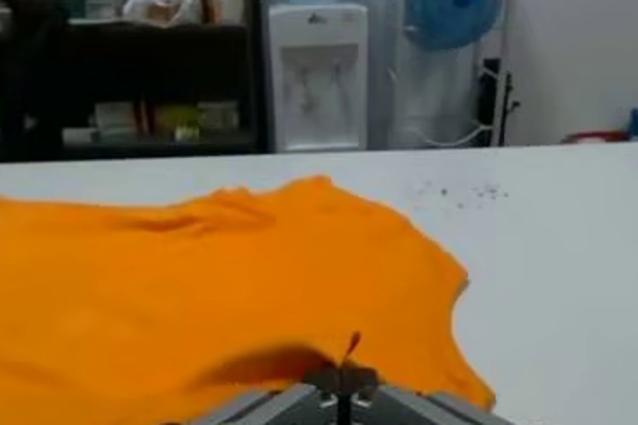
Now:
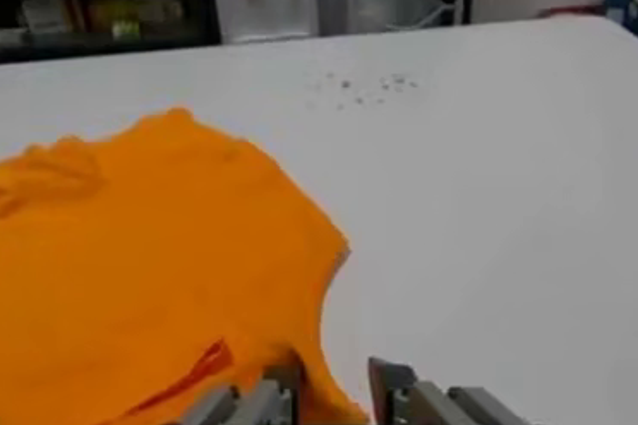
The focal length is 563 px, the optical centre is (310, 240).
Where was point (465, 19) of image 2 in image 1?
[501, 139]
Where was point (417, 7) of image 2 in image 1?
[455, 126]
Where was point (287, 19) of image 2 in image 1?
[338, 131]
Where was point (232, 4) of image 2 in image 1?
[288, 116]
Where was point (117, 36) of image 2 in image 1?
[178, 139]
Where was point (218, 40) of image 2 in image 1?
[272, 147]
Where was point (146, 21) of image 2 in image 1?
[206, 127]
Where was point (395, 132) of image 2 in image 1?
[500, 234]
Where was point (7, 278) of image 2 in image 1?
[185, 340]
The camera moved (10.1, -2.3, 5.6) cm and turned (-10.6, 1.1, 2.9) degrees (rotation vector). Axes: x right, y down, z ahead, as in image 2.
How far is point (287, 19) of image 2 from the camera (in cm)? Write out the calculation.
Match in image 1: (338, 131)
Lens distortion: small
Corrected for the turn = (338, 131) rotated by (10.6, -1.1, -2.9) degrees = (320, 17)
Parallax in x = 320 - 287 = 33 px
Pixels from centre = 320 - 310 = 10 px
Depth = (focal length * move right - pixels from centre * move ahead) / parallax = (563 * 10.1 - 10 * 5.6) / 33 = (5686.3 - 56) / 33 = 5630.3 / 33 = 170.6 cm
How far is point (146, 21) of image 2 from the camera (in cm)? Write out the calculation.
Match in image 1: (206, 127)
Lens distortion: small
Corrected for the turn = (206, 127) rotated by (10.6, -1.1, -2.9) degrees = (180, 19)
Parallax in x = 180 - 146 = 34 px
Pixels from centre = 180 - 310 = -130 px
Depth = (focal length * move right - pixels from centre * move ahead) / parallax = (563 * 10.1 - (-130) * 5.6) / 34 = (5686.3 - (-728)) / 34 = 6414.3 / 34 = 188.7 cm
